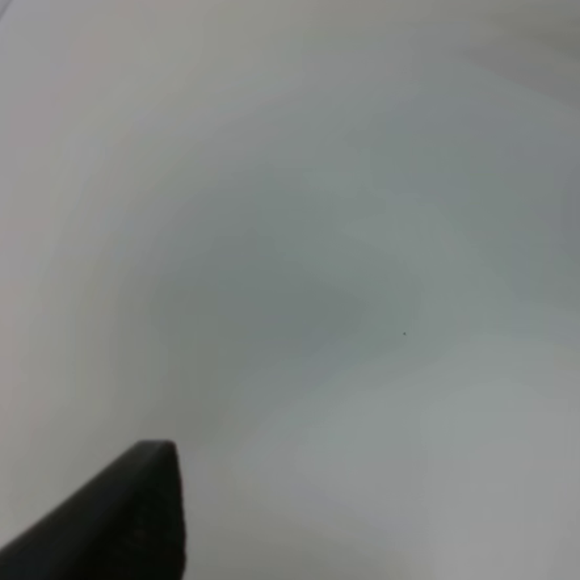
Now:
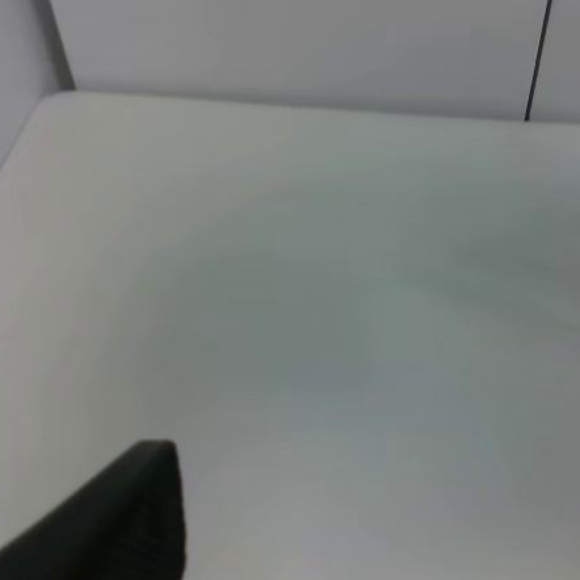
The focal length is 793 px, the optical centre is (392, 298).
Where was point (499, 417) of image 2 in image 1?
[541, 190]
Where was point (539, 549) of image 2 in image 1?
[578, 303]
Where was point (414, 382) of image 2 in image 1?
[453, 157]
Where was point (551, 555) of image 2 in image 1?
out of view
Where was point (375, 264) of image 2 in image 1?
[416, 51]
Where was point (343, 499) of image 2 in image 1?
[379, 256]
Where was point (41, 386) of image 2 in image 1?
[77, 150]
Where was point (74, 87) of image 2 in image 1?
out of view
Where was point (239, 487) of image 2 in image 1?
[275, 243]
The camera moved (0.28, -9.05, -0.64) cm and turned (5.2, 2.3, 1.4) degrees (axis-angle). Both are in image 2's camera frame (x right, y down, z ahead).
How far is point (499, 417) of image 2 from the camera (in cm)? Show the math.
In image 1: (541, 190)
Lens distortion: small
Without the rotation = (541, 190) rotated by (-5.2, -2.3, -1.4) degrees = (505, 260)
Parallax in y = 260 - 417 = -157 px
Pixels from centre = 260 - 298 = -38 px
Depth = (focal length * move down - pixels from centre * move ahead) / parallax = (793 * (-9.05) - (-38) * (-0.64)) / (-157) = (-7176.65 - 24.32) / (-157) = -7200.97 / (-157) = 45.9 cm
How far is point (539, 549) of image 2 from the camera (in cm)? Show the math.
In image 1: (578, 303)
Lens distortion: small
Without the rotation = (578, 303) rotated by (-5.2, -2.3, -1.4) degrees = (546, 371)
Parallax in y = 371 - 549 = -178 px
Pixels from centre = 371 - 298 = 73 px
Depth = (focal length * move down - pixels from centre * move ahead) / parallax = (793 * (-9.05) - 73 * (-0.64)) / (-178) = (-7176.65 - (-46.72)) / (-178) = -7129.93 / (-178) = 40.1 cm
